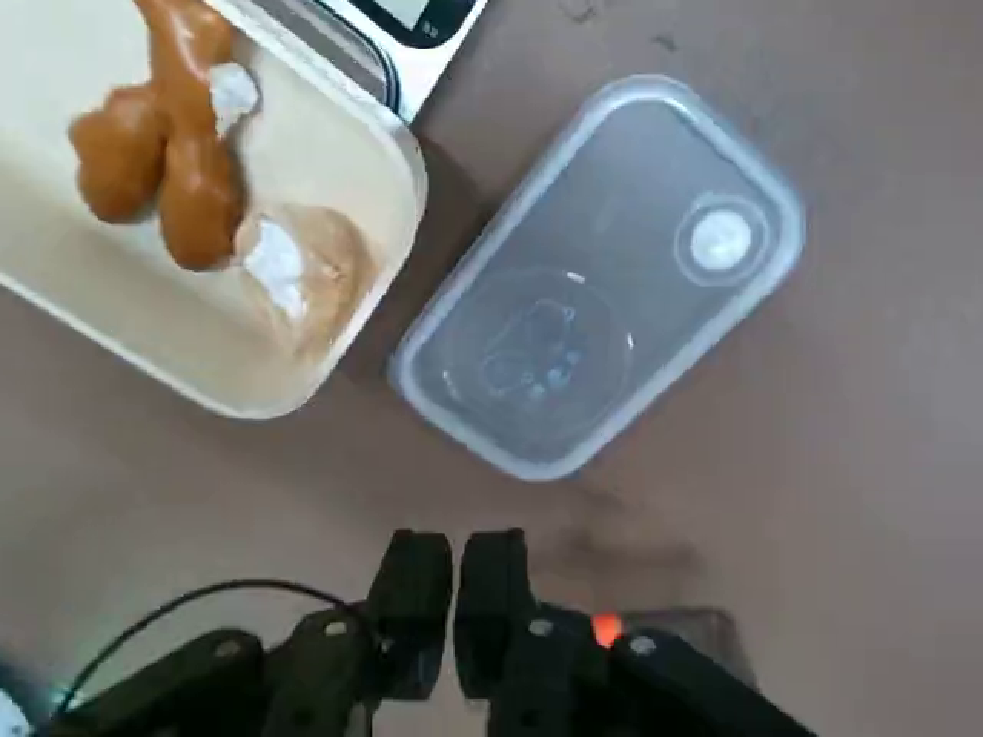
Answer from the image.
Q: Does the translucent plate measure wider than 2 in across?
A) No
B) Yes
A: B
